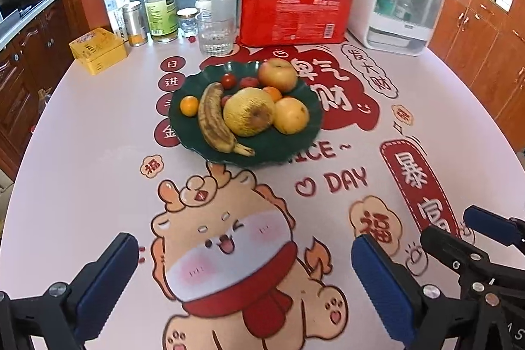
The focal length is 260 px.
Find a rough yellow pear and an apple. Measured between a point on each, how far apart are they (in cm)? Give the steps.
Rough yellow pear: pixel (249, 112), depth ≈ 32.4 cm
Apple: pixel (276, 73), depth ≈ 38.9 cm
Difference across the image ≈ 9.2 cm
Depth difference = 38.9 - 32.4 = 6.5 cm
Total distance = √(difference across the image² + depth difference²) = √(9.2² + 6.5²) = 11.3 cm
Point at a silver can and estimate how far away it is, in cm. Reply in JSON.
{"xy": [134, 22], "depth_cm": 51.2}
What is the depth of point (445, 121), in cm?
43.3
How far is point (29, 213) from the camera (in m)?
0.291
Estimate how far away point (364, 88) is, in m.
0.472
